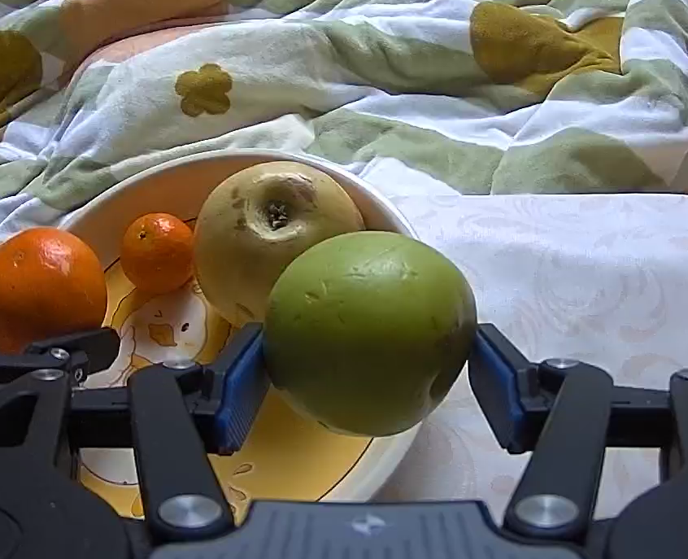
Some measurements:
**What distance separates the bed at 520,262 from the spot at 558,436 in m? Use a full sentence.**
The estimated distance from the spot at 558,436 to the bed at 520,262 is 0.199 m.

**How far into the scene is the spot at 429,422, counting from the camera in m? Use a full sentence.**
The depth of the spot at 429,422 is 0.235 m.

**Distance from the rumpled floral quilt at 358,18 to the spot at 261,262 in m? Use a full sentence.**
In the real scene, the spot at 261,262 and the rumpled floral quilt at 358,18 are separated by 0.515 m, point to point.

**Tell me the distance from the camera to the bed at 520,262. (Unit: m) Use a full sentence.**
The image puts the bed at 520,262 at a depth of 0.267 m.

**How far from the camera would you say the rumpled floral quilt at 358,18 is in m? Use a full sentence.**
The rumpled floral quilt at 358,18 appears at a camera distance of 0.643 m.

**How far is the spot at 42,98 away from the spot at 429,422 in m? Use a full sentence.**
As the crow flies, the spot at 42,98 to the spot at 429,422 is 0.751 m.

**The spot at 261,262 or the spot at 429,15: which one is nearer the camera? Use a full sentence.**
In this photo, of the spot at 261,262 and the spot at 429,15, the one closer to the camera is the spot at 261,262.

